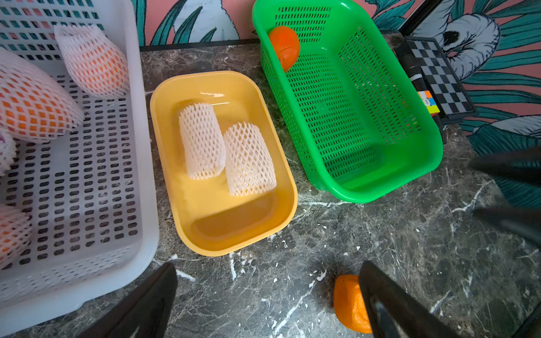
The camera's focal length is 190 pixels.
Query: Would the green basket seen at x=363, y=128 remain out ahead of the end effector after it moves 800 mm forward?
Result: No
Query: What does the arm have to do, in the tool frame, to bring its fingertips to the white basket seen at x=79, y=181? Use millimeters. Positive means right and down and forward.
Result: -256, 50, 161
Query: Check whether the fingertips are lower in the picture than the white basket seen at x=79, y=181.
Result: Yes
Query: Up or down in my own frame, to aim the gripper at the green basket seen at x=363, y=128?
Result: down
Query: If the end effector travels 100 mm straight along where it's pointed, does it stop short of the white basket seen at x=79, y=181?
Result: Yes
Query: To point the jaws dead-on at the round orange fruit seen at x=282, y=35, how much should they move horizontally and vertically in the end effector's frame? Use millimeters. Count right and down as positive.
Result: 32, -127
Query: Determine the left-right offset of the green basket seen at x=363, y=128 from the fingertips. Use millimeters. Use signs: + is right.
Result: 221
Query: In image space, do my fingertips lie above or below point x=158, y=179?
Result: Below
